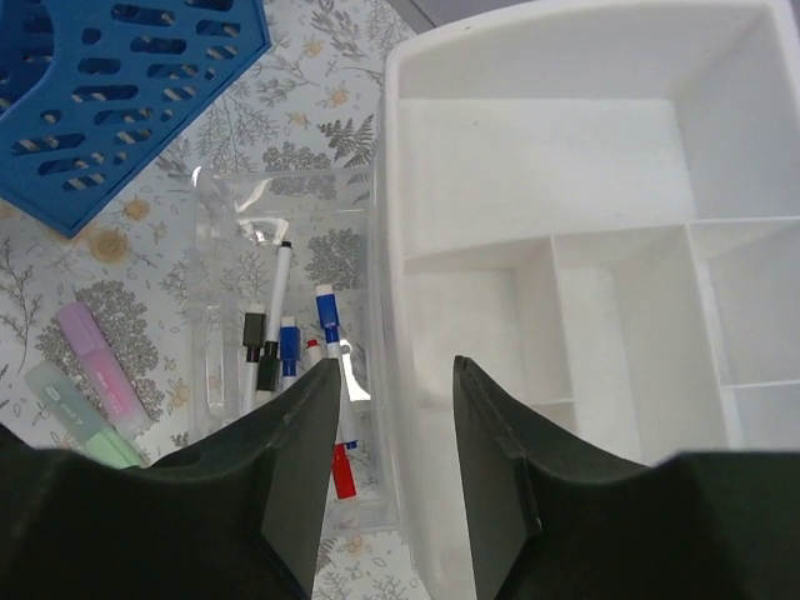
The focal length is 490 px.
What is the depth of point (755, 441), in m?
0.18
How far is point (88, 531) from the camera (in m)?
0.04
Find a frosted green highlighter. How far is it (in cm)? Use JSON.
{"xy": [54, 388], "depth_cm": 37.2}
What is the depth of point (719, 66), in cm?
22.8
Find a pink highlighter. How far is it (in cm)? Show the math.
Position in the image: (93, 350)
Opposite edges: (67, 305), (137, 434)
Span in pixels = √((137 - 67)² + (434 - 305)²) = 147 px
True span ≈ 11.6 cm
Depth = focal length × true span / span in pixels = 490 × 11.6 / 147 = 38.7 cm
